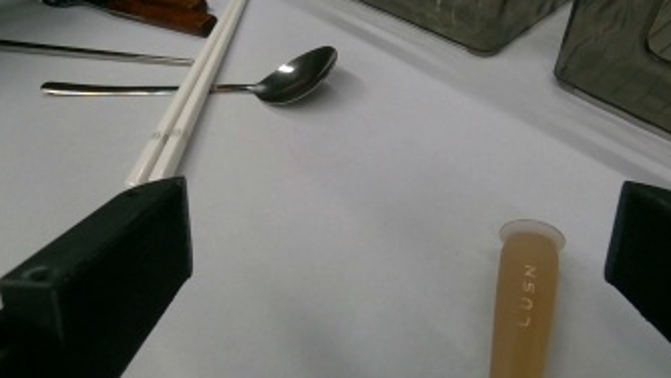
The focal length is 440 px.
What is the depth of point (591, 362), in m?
0.128
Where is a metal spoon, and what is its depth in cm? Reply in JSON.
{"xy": [298, 75], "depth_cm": 22.0}
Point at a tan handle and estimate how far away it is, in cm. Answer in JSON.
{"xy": [527, 288], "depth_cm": 13.1}
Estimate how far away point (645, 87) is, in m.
0.182
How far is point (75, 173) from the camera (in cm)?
21.1
